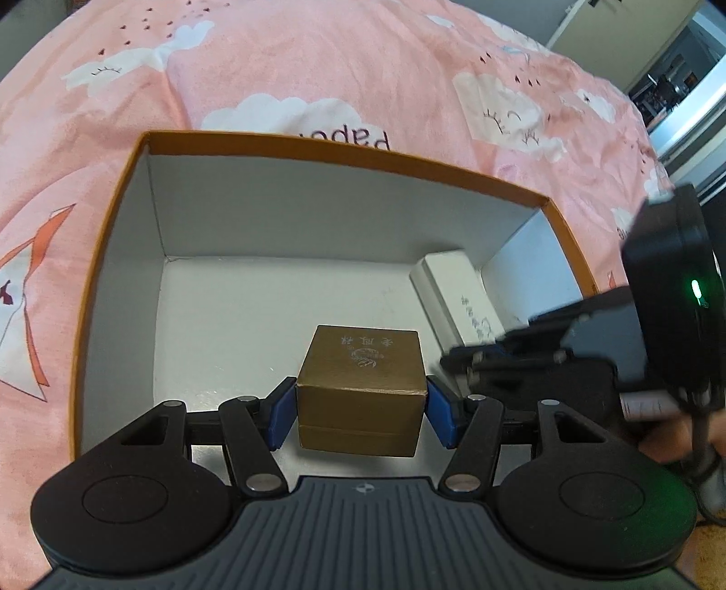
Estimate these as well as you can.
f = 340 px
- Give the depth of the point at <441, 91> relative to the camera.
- The camera sees the point at <441, 91> at a depth of 30.2 cm.
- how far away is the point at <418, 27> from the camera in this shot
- The distance between the lens and the point at <418, 27> is 32.4 cm.
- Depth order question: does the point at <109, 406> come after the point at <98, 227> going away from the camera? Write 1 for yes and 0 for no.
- 0
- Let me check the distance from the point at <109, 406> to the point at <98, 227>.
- A straight line from the point at <109, 406> to the point at <98, 227> would be 14.4 cm long.
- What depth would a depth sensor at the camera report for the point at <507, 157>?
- Looking through the camera, the point at <507, 157> is about 32.4 cm away.
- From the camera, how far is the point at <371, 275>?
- The scene depth at the point at <371, 275> is 28.4 cm.
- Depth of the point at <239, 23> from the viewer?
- The point at <239, 23> is at a depth of 24.9 cm.
